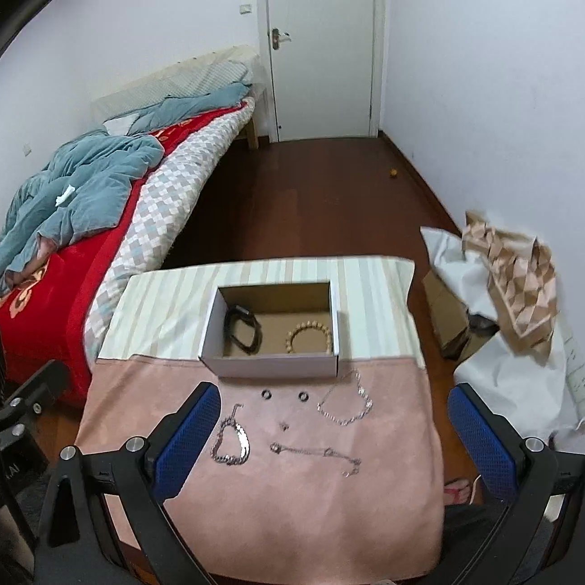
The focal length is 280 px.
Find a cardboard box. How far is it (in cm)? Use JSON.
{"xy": [279, 307], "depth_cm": 44.1}
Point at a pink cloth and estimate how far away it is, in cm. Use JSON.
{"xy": [284, 519], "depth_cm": 26.6}
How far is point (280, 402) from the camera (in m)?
0.362
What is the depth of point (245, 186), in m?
1.568
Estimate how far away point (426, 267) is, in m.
1.143
